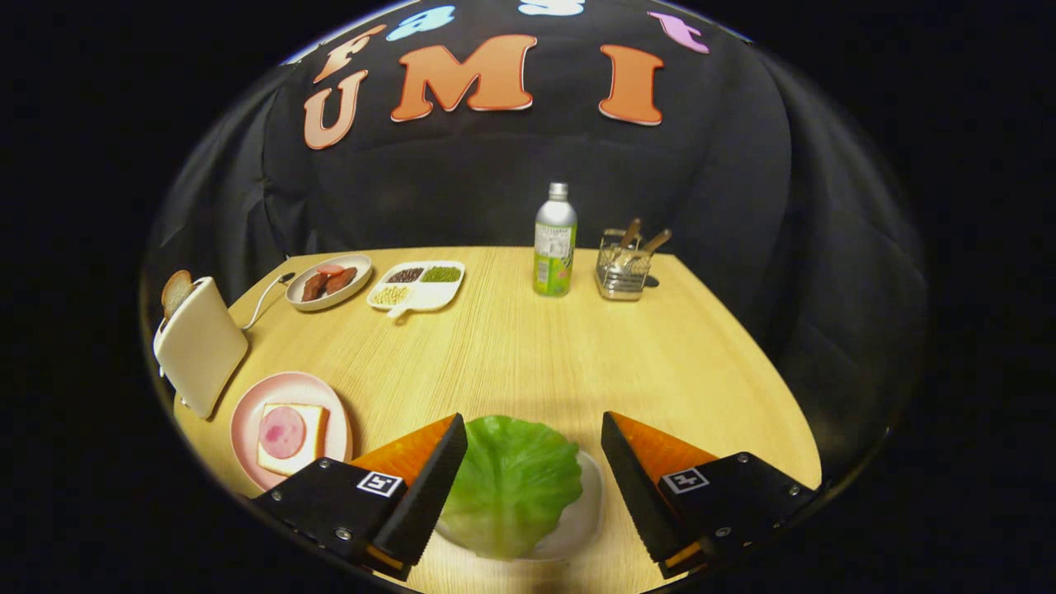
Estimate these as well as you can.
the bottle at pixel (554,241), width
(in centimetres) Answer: About 6.0 centimetres.
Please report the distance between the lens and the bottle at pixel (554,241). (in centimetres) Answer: Maybe 37.4 centimetres.
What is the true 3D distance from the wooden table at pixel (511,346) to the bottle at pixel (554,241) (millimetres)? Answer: Somewhere around 179 millimetres.
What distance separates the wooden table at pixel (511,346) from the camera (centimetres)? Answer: That's 33.6 centimetres.
